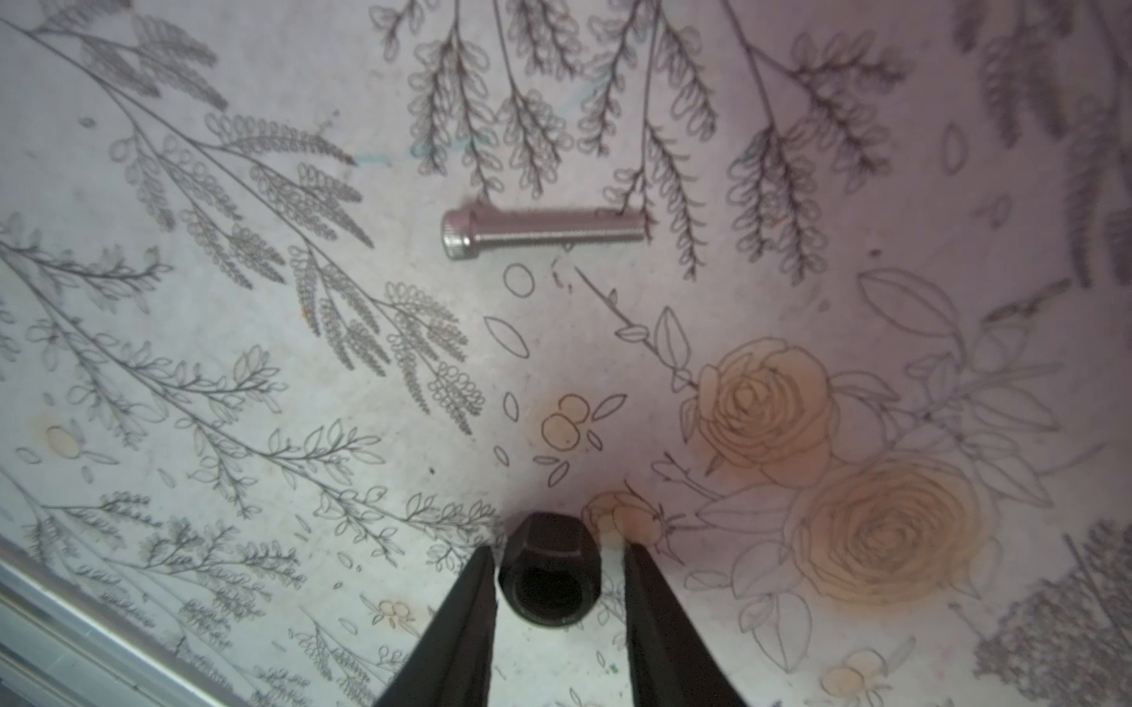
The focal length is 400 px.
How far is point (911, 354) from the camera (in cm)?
7.6
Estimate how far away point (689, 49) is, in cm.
6.4
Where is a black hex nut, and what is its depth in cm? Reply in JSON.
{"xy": [549, 577], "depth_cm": 8.9}
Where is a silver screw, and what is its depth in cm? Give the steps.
Pixel: (541, 229)
Edges: (442, 236), (643, 218)
Apparent span = √((643 − 442)² + (236 − 218)²) = 202 px
True span ≈ 3.7 cm
Depth = focal length × true span ÷ apparent span = 400 × 3.7 ÷ 202 = 7.3 cm
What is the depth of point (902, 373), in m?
0.077
